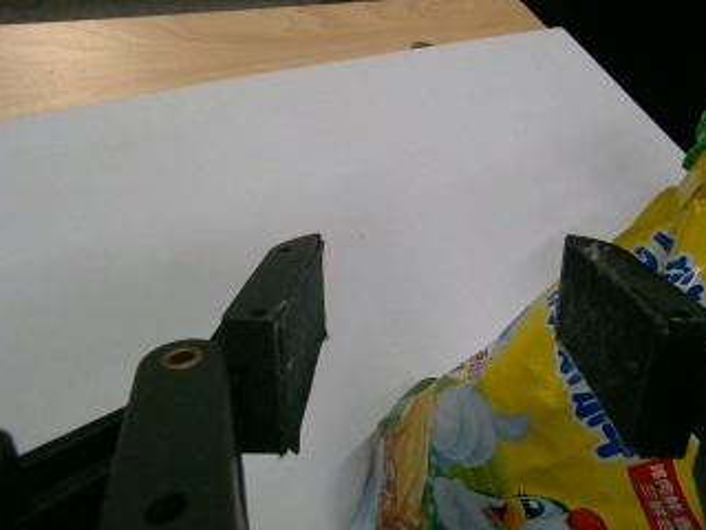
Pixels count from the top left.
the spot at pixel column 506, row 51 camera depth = 474mm.
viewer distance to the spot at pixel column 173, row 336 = 218mm.
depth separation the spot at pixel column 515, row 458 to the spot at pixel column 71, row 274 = 77mm.
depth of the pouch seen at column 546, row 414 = 136mm.
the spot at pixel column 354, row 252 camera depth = 277mm.
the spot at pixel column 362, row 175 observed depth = 312mm.
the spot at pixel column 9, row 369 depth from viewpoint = 191mm.
